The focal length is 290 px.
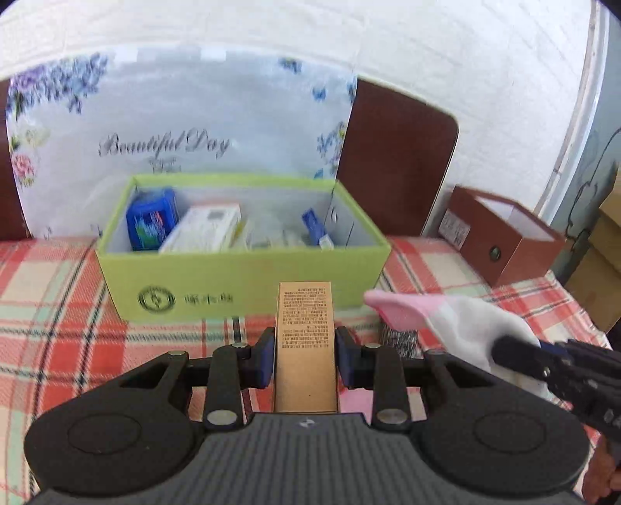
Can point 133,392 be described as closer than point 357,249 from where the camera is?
Yes

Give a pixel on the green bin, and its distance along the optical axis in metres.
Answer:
[241, 280], 0.252 metres

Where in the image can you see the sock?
(458, 323)

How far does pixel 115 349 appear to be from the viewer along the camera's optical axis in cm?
21.9

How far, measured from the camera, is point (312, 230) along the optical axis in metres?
0.368

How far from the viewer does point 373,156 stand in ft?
1.312

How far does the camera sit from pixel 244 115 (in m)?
0.313

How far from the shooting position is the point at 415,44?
318mm

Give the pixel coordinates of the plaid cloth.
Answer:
(51, 311)

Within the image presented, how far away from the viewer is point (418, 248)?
1.546ft

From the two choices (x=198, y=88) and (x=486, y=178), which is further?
(x=486, y=178)

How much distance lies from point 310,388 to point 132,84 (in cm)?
35.3

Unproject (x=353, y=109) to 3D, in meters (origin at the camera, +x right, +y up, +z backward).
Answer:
(0.063, 0.206, -0.345)

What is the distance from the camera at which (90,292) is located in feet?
0.840

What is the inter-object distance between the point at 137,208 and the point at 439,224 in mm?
532

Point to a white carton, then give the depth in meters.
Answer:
[202,233], 0.290 meters

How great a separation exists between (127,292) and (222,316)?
0.099 metres

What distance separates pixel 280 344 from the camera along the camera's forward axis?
128 millimetres

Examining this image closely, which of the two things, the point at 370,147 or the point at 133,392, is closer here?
the point at 133,392

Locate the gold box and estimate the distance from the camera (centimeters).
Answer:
(305,342), 12.8 centimeters

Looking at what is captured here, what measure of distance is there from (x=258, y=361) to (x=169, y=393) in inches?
1.50

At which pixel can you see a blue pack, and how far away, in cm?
(151, 225), 28.6 cm

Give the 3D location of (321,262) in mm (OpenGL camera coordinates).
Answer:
(14, 0, -265)
